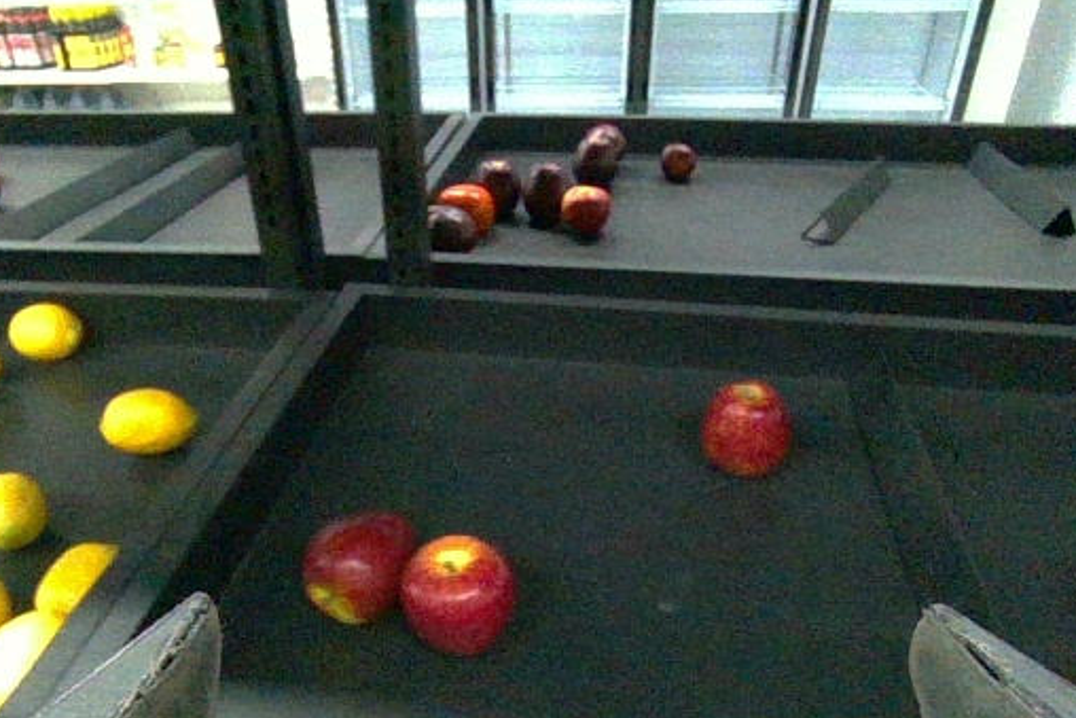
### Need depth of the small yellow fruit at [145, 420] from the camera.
816 millimetres

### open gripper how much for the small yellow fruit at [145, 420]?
87 millimetres

